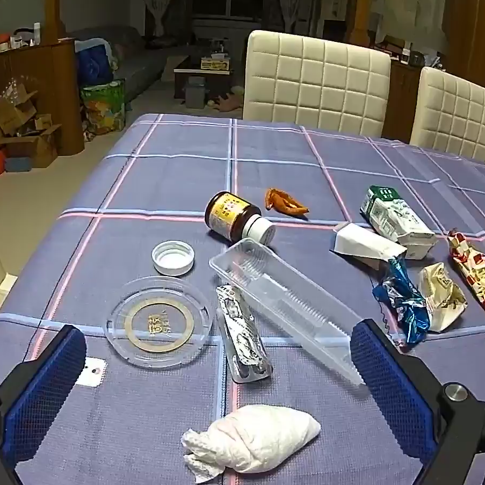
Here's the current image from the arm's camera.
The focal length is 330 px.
> Quick one: is the crumpled white tissue farther from the lens than the white cap at (172, 257), or closer?
Closer.
> Using the white cap at (172, 257) as the anchor, say whether the crumpled white tissue is right or left of it in the image.
Right.
> Versus the brown bottle, is the crumpled white tissue closer or farther in camera depth?
Closer.
> As seen in the frame, should the white cap at (172, 257) be carried up or down to reach the crumpled white tissue?
Down.
> Down or up in the picture: which way must the foil wrapper go to end up at the crumpled white tissue?
Down.
> Given the brown bottle, is the crumpled white tissue down or up from it in the picture?
Down.
> Is the white cap at (172, 257) too wide for the robot's fingers, which open to 9 cm? Answer yes or no.
No.
